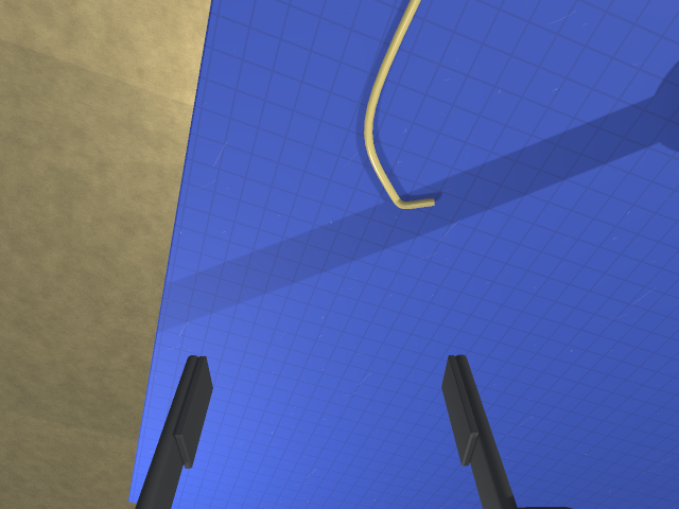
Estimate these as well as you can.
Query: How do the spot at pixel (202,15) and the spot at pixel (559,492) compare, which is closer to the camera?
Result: spot at pixel (559,492)
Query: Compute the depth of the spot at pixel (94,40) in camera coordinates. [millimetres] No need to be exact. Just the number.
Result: 1179
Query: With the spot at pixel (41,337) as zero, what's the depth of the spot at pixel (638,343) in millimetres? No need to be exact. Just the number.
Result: -1303
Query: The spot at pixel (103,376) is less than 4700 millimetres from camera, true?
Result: Yes
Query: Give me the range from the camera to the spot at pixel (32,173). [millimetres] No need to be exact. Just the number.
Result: 1396
